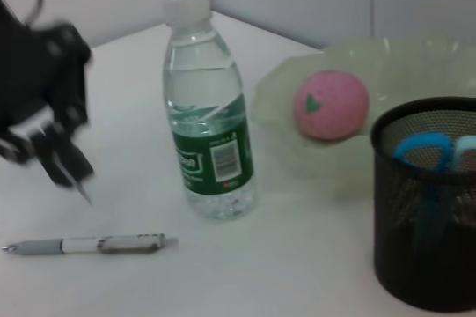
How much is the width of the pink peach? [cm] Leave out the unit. 6.5
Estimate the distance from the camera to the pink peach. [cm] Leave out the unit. 47.3
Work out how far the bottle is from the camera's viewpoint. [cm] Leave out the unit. 37.8
